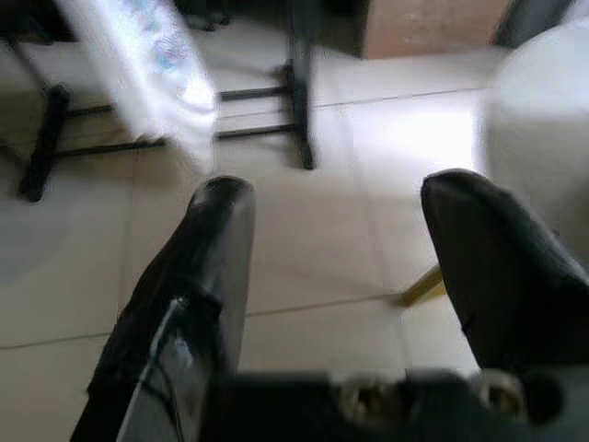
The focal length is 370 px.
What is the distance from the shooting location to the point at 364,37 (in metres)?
1.008

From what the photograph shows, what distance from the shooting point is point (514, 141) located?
1.153 ft

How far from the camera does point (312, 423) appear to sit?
0.062m

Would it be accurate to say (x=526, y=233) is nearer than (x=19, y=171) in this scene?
Yes

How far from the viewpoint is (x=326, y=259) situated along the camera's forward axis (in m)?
0.778

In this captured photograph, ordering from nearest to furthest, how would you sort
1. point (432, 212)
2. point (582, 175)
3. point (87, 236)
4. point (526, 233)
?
point (526, 233)
point (432, 212)
point (582, 175)
point (87, 236)

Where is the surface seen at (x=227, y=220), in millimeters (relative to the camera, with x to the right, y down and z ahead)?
(-13, 1, 75)

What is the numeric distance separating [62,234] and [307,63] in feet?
2.157

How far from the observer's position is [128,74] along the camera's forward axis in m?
0.536

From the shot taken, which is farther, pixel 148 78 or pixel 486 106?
pixel 148 78

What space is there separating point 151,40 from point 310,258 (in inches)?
19.61

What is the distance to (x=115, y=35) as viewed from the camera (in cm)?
51.2

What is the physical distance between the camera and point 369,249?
0.780 meters

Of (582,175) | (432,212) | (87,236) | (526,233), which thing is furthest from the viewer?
(87,236)

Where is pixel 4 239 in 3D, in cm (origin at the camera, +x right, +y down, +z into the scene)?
(-66.3, 5.1, 84.5)

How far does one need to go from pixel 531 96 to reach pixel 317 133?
0.590m

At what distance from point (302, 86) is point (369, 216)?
30.9cm

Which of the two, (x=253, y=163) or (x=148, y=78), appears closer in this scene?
(x=148, y=78)

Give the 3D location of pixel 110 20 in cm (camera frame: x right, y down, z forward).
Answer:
(-25.2, -26.9, 50.6)

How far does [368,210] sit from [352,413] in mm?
774

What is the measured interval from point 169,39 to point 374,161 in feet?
1.648

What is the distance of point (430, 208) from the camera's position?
4.14 inches

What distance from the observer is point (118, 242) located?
2.684 ft
